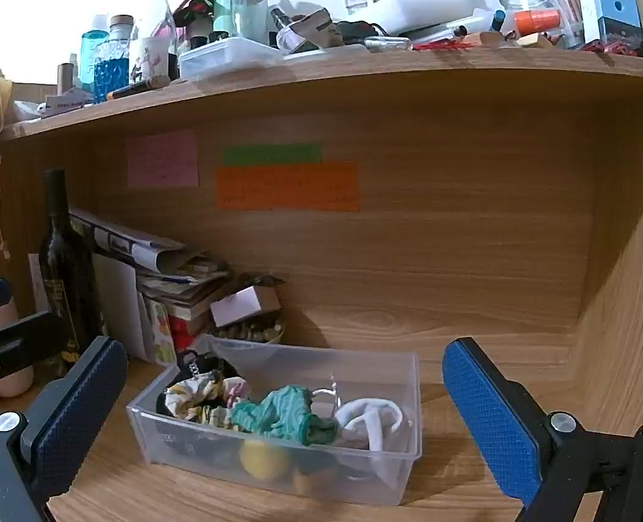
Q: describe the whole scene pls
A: Two black gripper fingers with blue pads reach in from the left and right toward a clear plastic bin holding scrunchies and other soft items. Behind it on the wooden shelf are a dark bottle and a stack of papers, with colored paper notes on the back panel. The shelf above is cluttered with bottles, containers and small items.
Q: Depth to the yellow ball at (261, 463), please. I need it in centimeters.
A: 27.9 cm, roughly.
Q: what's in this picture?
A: A wooden shelf unit with a clear bin of fabric items, a dark bottle and a pile of papers, with blue-padded gripper fingers at the sides.
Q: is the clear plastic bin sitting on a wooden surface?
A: Yes, it's on the wood shelf surface.
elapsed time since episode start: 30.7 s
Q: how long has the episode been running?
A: 30.7 s
